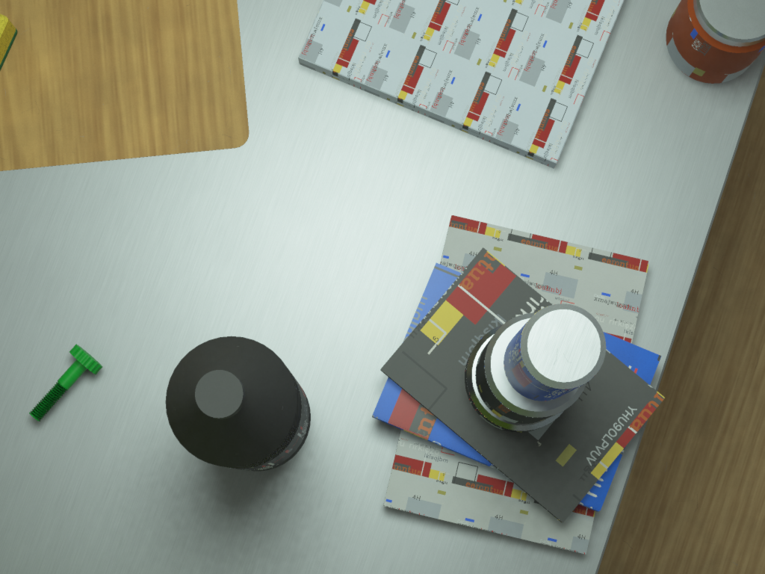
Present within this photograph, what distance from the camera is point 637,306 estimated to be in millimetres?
1260

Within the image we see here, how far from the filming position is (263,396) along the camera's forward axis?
99.9cm

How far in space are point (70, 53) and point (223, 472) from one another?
0.38m

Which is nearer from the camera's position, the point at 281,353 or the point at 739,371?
the point at 281,353

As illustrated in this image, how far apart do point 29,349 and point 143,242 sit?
128mm

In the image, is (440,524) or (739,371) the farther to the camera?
(739,371)

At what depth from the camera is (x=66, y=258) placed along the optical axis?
50.50 inches

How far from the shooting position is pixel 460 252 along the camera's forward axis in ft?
4.15

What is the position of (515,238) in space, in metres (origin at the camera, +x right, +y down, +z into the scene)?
(0.110, -0.040, 1.267)

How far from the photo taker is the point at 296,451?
49.07 inches

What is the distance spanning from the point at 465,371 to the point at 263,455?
0.24m

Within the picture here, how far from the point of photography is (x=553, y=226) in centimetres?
128.8

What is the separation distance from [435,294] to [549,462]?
0.16 m

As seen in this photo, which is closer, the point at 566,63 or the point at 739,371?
the point at 566,63

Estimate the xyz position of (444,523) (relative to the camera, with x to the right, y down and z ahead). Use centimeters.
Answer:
(5.1, 19.3, 125.5)

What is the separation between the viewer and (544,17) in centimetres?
128.9

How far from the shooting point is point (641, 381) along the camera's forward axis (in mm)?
1221

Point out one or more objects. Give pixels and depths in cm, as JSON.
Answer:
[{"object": "can", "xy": [554, 353], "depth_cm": 94.4}, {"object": "bottle", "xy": [237, 405], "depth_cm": 95.6}]
